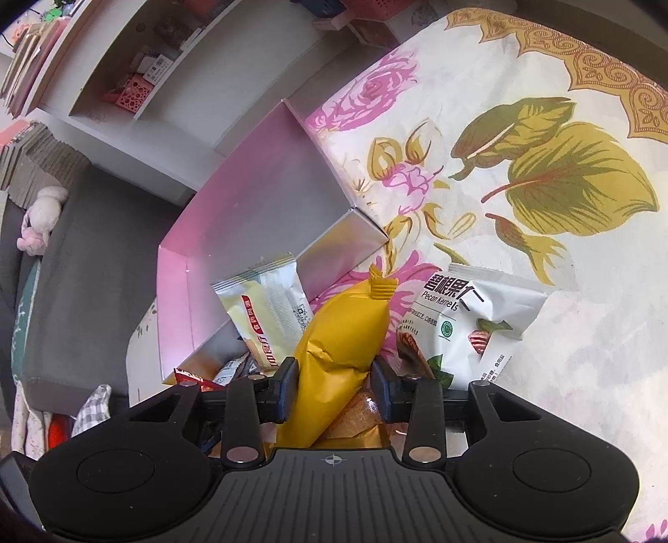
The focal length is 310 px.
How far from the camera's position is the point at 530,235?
0.155 metres

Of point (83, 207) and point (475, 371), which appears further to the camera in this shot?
point (83, 207)

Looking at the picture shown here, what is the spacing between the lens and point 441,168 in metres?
0.201

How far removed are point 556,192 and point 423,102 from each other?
144 millimetres

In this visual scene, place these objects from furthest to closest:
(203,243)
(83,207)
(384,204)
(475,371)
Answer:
(83,207) → (203,243) → (384,204) → (475,371)

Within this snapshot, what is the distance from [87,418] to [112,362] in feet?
0.497

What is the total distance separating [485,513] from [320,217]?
24.6 centimetres

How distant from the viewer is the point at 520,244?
158 mm

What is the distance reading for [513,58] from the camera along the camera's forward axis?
181 mm

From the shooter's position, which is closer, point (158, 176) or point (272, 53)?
point (272, 53)

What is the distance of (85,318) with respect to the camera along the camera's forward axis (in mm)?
521

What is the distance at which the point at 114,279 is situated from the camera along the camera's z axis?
649mm

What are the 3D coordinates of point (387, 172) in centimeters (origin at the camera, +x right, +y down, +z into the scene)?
(4.2, -9.1, 23.1)

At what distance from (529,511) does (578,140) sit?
219 millimetres

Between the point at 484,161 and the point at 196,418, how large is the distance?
21.6cm

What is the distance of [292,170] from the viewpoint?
304mm

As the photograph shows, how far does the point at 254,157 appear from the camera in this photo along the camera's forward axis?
1.061ft

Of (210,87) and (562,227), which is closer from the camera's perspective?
(562,227)

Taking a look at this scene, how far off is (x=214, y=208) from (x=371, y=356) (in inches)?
12.37

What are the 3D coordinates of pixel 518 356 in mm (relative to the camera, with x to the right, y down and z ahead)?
(98, 36, 143)

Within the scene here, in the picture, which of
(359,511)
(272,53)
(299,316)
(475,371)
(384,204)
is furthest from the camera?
(272,53)

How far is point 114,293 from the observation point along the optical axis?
626mm

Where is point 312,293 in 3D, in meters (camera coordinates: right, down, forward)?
(-0.016, 0.003, 0.228)
